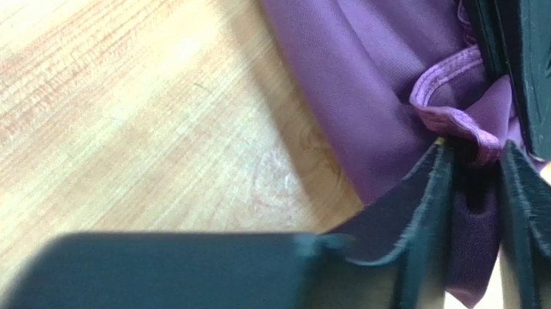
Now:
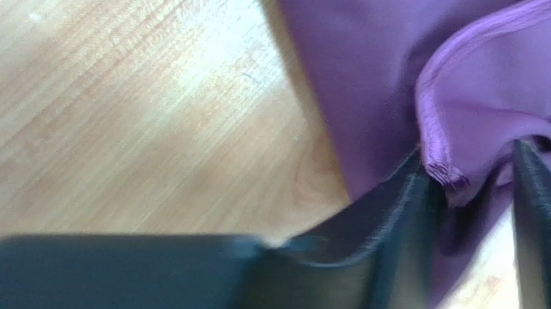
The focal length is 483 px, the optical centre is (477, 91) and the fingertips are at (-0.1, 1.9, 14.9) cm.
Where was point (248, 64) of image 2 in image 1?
[199, 75]
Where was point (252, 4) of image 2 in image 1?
[201, 25]
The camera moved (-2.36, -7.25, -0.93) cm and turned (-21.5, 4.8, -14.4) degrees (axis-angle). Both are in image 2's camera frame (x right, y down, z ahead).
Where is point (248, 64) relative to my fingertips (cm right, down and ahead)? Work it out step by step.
In image 1: (199, 75)
Lens distortion: small
With the camera's turn undone = (199, 75) rotated by (21.5, -4.8, 14.4) degrees = (144, -215)
Parallax in y = -215 - 64 = -279 px
Pixels from centre = -215 - 91 = -306 px
Depth = (focal length × move down - pixels from centre × move ahead) / parallax = (483 × (-7.25) - (-306) × (-0.93)) / (-279) = (-3501.75 - 284.58) / (-279) = -3786.33 / (-279) = 13.6 cm
Right of the camera = (x - centre x) × depth / focal length = (248 - 477) × 13.6 / 483 = -6.4 cm
Down from the camera = (y - centre y) × depth / focal length = (64 - 91) × 13.6 / 483 = -0.8 cm
Offset = (right, down, depth) - fingertips = (-6.4, -0.8, 13.6) - (-0.1, 1.9, 14.9) = (-6.3, -2.7, -1.3) cm
Would closing now pinch that exact spot? no
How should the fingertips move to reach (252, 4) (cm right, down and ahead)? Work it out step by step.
In image 1: (201, 25)
Lens distortion: small
With the camera's turn undone = (201, 25) rotated by (21.5, -4.8, 14.4) degrees = (147, -283)
Parallax in y = -283 - 4 = -287 px
Pixels from centre = -283 - 91 = -374 px
Depth = (focal length × move down - pixels from centre × move ahead) / parallax = (483 × (-7.25) - (-374) × (-0.93)) / (-287) = (-3501.75 - 347.82) / (-287) = -3849.57 / (-287) = 13.4 cm
Right of the camera = (x - centre x) × depth / focal length = (252 - 477) × 13.4 / 483 = -6.2 cm
Down from the camera = (y - centre y) × depth / focal length = (4 - 91) × 13.4 / 483 = -2.4 cm
Offset = (right, down, depth) - fingertips = (-6.2, -2.4, 13.4) - (-0.1, 1.9, 14.9) = (-6.1, -4.3, -1.5) cm
Would closing now pinch that exact spot? no
